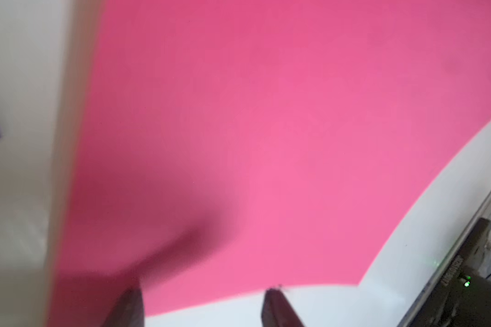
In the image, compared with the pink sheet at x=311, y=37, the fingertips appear lower.
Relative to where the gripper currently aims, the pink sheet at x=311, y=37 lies 3.1 centimeters right and 7.0 centimeters up.
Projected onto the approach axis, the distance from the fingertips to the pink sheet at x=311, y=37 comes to 3.0 centimeters.
